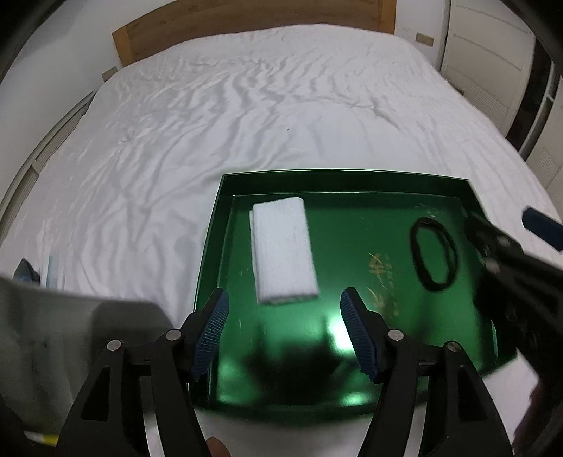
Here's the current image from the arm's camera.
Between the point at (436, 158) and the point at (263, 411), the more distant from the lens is the point at (436, 158).
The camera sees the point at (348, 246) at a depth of 200 mm.
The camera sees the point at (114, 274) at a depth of 196 mm.
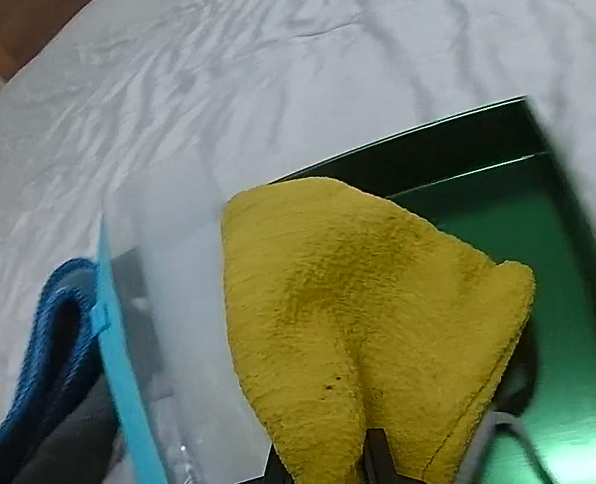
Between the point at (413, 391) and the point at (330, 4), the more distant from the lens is the point at (330, 4).
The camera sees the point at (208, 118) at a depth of 378 mm.
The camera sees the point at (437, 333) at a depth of 125 mm.
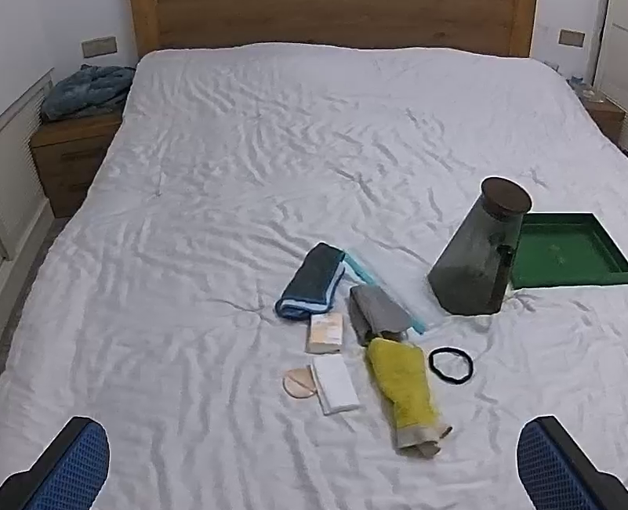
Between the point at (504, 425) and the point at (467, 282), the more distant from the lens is the point at (467, 282).
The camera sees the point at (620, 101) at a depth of 2063 mm.
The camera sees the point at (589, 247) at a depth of 991 mm.
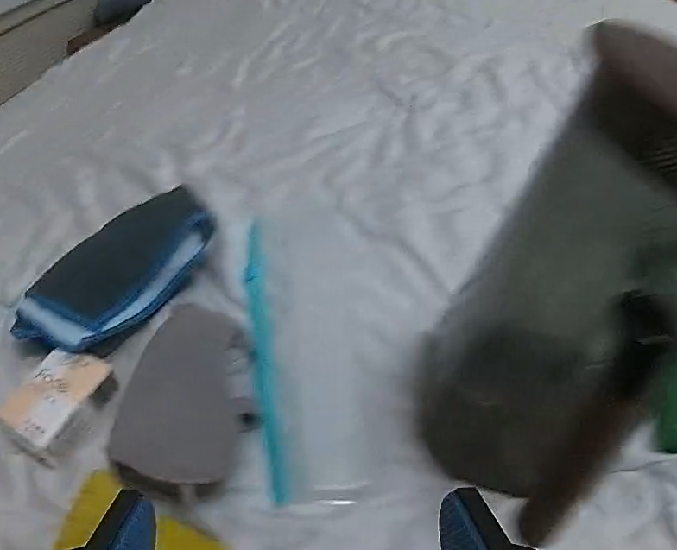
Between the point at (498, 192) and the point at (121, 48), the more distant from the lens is the point at (121, 48).
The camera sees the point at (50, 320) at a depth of 285 mm.
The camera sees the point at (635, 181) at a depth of 113 mm.
